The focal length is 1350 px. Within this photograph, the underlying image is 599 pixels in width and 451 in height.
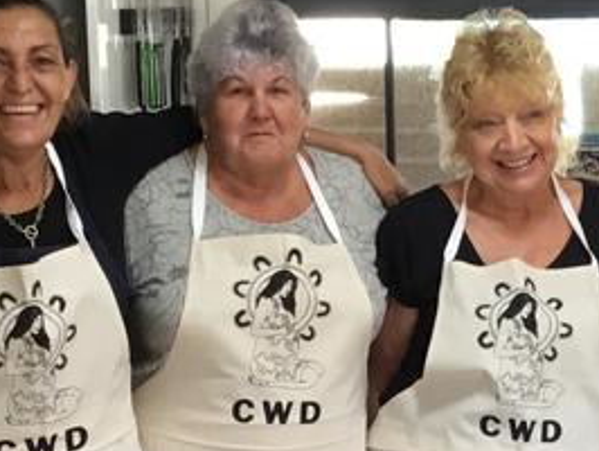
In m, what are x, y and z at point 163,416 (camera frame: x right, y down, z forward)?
(-0.17, 0.24, 1.68)

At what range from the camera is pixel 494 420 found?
1.67 metres

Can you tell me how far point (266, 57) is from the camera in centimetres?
167

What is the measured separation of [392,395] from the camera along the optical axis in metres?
1.74

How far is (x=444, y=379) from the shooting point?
1.69 m

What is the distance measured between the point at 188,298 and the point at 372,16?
787mm

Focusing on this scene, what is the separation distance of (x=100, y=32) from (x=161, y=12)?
0.85 feet

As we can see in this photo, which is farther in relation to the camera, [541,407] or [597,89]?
[597,89]

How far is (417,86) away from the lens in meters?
2.24

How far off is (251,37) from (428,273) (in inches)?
14.6

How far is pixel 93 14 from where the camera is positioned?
188 cm

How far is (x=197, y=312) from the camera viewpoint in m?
1.64

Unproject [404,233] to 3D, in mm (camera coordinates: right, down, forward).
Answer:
(135, 11, 1747)

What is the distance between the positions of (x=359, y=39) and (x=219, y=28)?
59 cm

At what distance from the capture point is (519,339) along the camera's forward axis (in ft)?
5.49

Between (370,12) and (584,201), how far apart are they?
634 mm

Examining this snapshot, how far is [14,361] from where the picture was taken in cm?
153

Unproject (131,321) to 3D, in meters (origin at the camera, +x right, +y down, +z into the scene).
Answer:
(-0.21, 0.12, 1.68)

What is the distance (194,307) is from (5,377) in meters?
0.25

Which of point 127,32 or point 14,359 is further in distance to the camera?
point 127,32
